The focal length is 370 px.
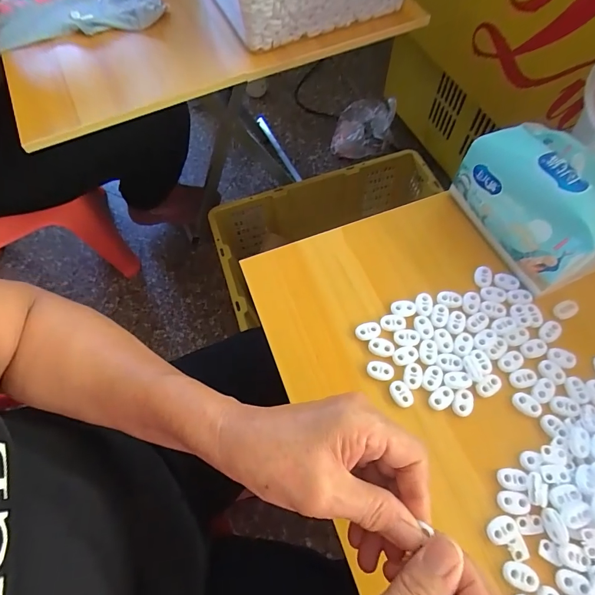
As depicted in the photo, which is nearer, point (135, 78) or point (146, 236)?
point (135, 78)

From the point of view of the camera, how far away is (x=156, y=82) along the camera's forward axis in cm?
50.7

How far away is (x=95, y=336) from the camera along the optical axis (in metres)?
0.285

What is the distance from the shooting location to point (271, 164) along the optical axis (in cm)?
108.1

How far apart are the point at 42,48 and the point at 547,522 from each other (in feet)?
2.675

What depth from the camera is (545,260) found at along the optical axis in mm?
321

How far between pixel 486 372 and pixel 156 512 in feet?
1.006

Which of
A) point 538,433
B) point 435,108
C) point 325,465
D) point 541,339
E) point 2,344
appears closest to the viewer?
point 325,465

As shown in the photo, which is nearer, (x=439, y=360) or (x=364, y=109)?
(x=439, y=360)

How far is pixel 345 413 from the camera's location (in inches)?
8.35

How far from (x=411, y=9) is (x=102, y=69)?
0.448 m

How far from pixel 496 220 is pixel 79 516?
409mm

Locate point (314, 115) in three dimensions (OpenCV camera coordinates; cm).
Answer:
(5.5, -57.4, 117.5)

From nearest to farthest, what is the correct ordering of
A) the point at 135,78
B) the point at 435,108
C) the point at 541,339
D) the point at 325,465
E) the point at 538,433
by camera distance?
the point at 325,465, the point at 538,433, the point at 541,339, the point at 135,78, the point at 435,108

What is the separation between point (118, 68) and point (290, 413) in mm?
544

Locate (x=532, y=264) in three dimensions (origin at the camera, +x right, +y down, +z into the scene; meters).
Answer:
(0.207, -0.029, 0.330)

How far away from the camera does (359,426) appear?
20.6cm

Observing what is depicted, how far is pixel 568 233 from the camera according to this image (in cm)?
30.0

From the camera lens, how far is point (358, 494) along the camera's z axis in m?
0.204

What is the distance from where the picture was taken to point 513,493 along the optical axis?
278 millimetres

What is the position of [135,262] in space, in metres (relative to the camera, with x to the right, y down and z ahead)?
(-0.433, -0.094, 1.000)

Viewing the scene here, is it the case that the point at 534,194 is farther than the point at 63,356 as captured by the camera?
Yes

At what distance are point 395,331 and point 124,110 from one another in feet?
1.428
